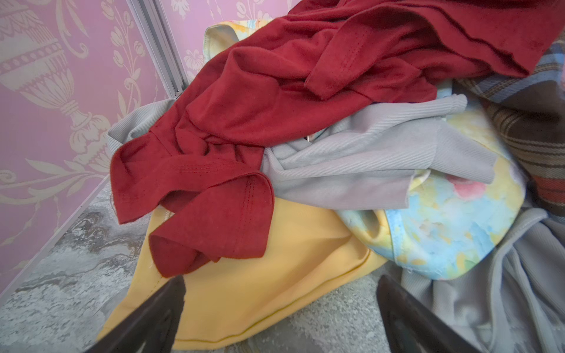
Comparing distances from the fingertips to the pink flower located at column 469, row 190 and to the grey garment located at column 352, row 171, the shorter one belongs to the grey garment.
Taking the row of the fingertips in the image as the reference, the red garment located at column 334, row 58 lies above it.
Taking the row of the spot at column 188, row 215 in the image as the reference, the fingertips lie below it.
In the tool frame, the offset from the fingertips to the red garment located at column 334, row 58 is 4.6 centimeters right, 9.4 centimeters up and 12.1 centimeters forward.
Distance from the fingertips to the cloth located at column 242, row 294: 6.4 centimeters.
